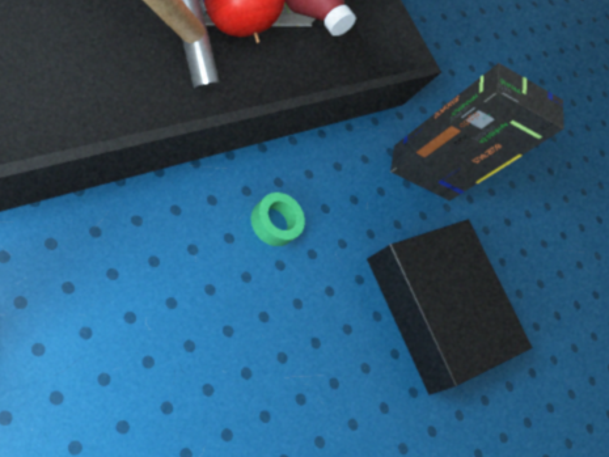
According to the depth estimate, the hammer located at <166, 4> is 622 mm from the camera.
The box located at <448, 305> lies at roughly 792 mm from the camera.
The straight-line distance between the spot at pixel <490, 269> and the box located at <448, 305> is 82 mm.
